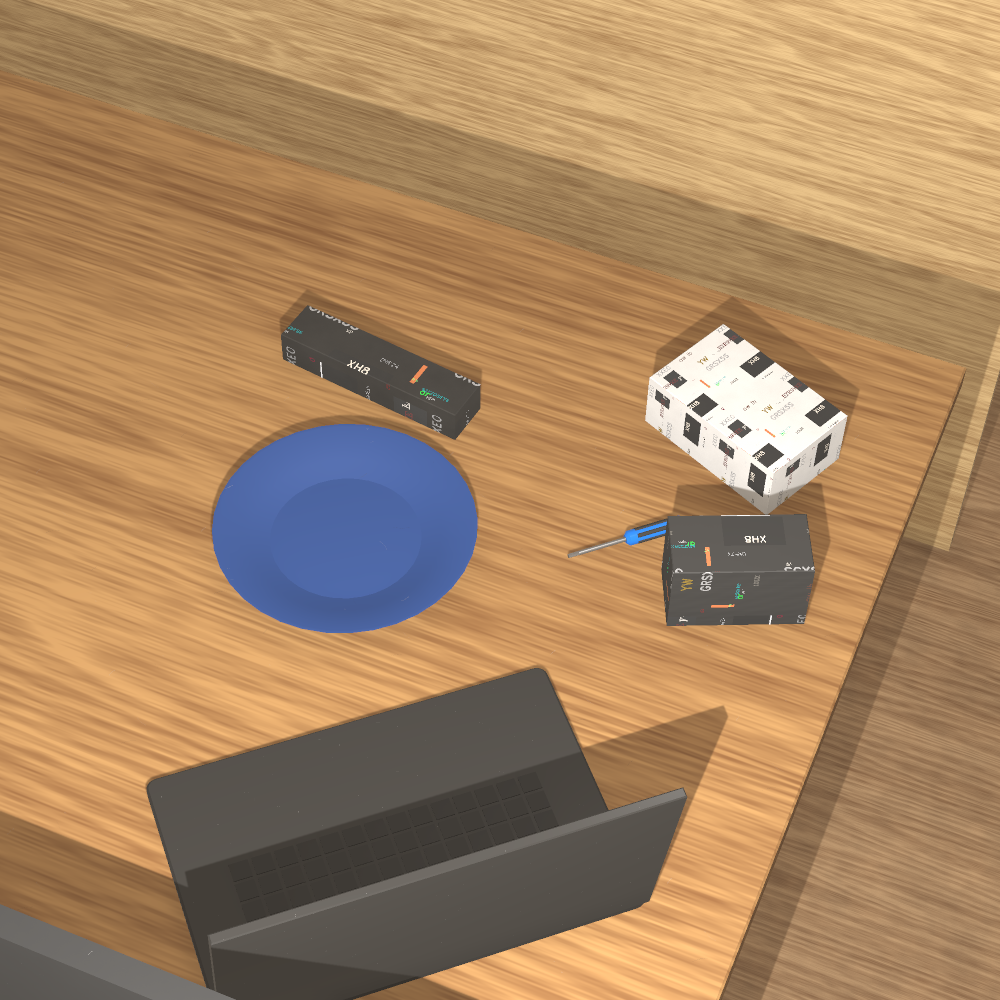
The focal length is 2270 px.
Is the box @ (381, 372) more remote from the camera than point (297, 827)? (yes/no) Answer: Yes
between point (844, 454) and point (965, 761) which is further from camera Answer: Point (965, 761)
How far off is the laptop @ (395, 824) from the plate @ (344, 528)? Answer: 0.32 m
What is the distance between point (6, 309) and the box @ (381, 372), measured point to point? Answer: 0.39 m
